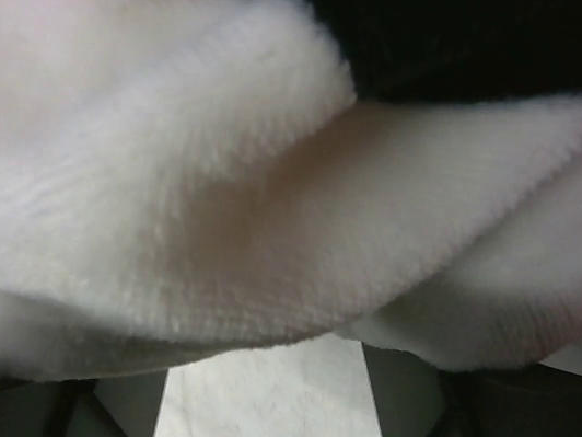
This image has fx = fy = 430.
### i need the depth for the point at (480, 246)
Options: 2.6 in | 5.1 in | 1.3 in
2.6 in

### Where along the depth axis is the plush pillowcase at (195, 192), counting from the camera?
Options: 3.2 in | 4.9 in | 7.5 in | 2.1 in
2.1 in

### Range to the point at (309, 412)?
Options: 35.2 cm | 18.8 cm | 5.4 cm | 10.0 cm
18.8 cm

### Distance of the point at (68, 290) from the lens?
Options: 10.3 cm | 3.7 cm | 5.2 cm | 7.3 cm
5.2 cm

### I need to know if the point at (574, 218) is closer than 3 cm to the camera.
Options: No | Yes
No

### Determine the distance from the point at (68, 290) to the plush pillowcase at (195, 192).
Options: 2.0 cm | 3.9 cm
2.0 cm

